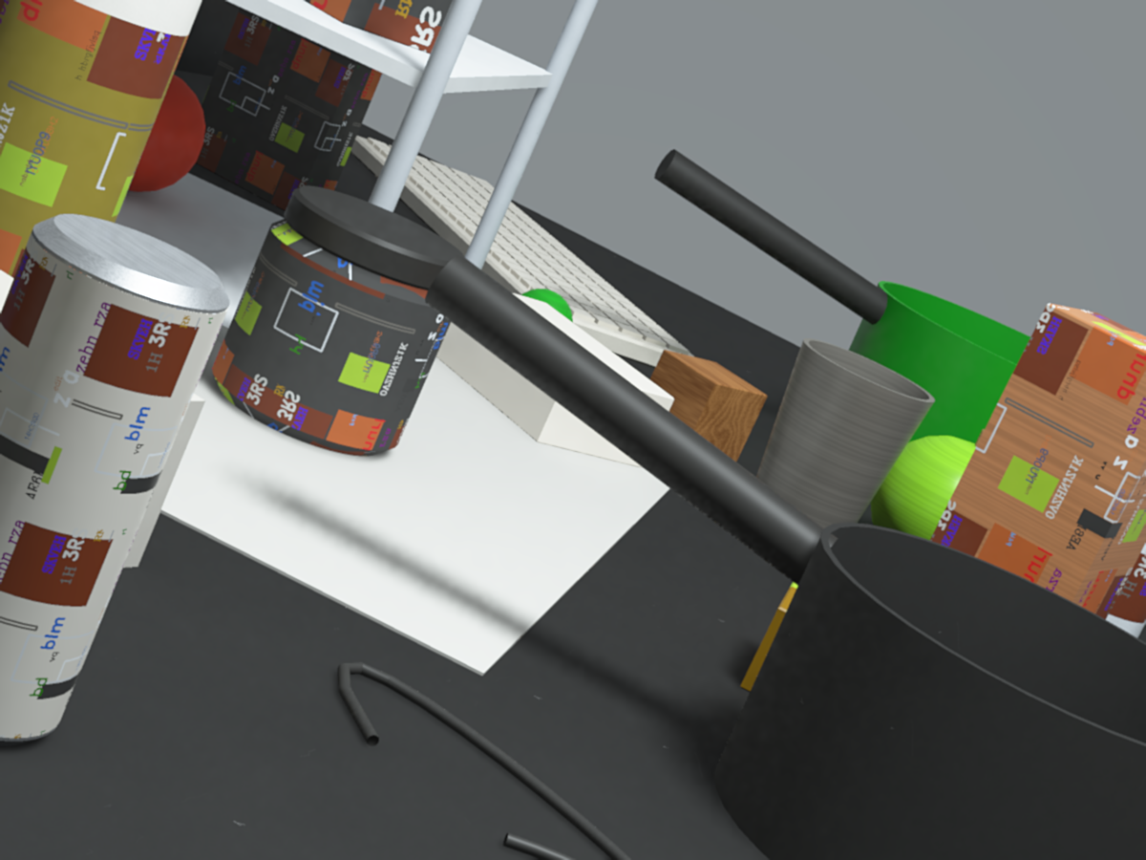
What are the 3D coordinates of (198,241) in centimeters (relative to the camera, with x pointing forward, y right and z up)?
(120.5, -20.4, 10.3)

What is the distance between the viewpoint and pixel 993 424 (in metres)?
0.96

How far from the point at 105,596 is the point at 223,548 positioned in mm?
213

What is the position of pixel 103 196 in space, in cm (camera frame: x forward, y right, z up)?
(85.2, -18.1, 9.0)

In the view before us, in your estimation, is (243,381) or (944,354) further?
(944,354)

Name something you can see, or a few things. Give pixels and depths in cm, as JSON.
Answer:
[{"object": "jar", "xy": [336, 324], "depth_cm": 94.1}, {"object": "cube", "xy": [710, 399], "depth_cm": 125.1}]

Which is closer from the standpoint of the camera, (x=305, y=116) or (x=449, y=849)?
(x=449, y=849)

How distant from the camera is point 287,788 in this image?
63.3 cm

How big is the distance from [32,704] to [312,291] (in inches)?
15.20

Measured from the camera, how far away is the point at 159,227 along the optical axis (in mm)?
1195

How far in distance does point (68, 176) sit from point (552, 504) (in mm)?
301

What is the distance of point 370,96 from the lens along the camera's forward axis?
1.45 meters

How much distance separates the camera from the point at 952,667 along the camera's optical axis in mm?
700

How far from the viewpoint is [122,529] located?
574 mm

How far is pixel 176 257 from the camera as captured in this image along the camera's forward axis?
0.58 metres

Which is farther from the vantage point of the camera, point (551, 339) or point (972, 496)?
point (972, 496)

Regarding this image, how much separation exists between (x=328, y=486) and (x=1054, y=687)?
0.30 meters

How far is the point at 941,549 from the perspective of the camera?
0.85 m
